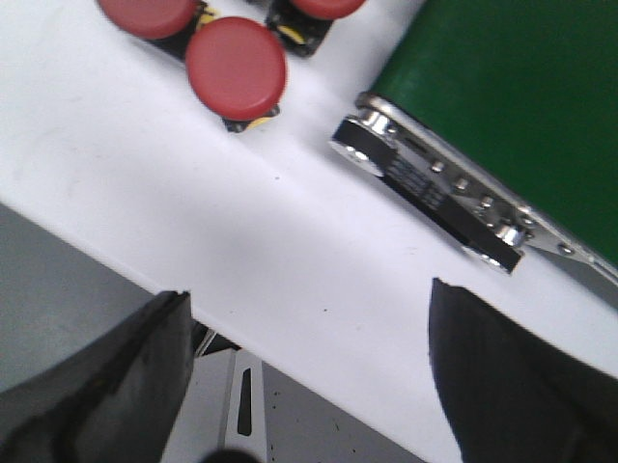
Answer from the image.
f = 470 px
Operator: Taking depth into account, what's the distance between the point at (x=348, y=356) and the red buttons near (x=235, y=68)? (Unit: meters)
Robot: ~0.18 m
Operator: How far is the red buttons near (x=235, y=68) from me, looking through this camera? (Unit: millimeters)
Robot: ~180 mm
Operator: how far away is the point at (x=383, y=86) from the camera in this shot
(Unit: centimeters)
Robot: ~20 cm
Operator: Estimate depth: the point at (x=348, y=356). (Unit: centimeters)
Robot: ~28 cm
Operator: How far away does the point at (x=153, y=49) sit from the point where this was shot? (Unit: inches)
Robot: ~10 in
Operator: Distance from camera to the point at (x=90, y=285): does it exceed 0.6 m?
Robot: yep
